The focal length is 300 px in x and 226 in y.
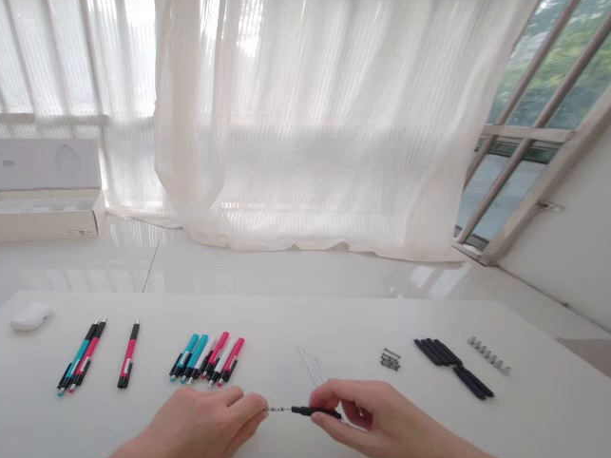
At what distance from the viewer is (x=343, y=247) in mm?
965

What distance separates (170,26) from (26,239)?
0.872 m

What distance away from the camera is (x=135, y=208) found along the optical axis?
93.7 cm

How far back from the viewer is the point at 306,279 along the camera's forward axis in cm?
127.9

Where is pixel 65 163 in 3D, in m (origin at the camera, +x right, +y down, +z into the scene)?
(-0.759, -0.284, 0.765)

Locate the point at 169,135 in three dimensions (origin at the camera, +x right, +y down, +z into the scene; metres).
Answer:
(-0.369, -0.352, 0.749)

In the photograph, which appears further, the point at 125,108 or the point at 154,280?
the point at 154,280

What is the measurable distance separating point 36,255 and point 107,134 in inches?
32.83

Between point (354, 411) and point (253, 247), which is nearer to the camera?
point (354, 411)

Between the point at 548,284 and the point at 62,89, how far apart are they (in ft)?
4.679

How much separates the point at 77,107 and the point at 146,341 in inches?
35.13

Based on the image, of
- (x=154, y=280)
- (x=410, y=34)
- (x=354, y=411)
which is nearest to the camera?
(x=354, y=411)

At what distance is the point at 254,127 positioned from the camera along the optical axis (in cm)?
83.1

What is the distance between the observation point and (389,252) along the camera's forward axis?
1037mm

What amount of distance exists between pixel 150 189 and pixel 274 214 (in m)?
0.443

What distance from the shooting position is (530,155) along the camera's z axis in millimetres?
929

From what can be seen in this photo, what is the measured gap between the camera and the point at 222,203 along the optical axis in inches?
38.76

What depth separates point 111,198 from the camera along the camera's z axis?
91.8cm

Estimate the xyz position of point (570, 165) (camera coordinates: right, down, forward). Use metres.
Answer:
(0.529, -0.186, 0.855)

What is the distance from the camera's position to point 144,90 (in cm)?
74.6

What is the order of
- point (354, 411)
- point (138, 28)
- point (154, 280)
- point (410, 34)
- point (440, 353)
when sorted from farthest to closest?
point (154, 280) → point (410, 34) → point (138, 28) → point (440, 353) → point (354, 411)

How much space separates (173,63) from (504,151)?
919mm

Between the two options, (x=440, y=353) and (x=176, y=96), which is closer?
(x=440, y=353)
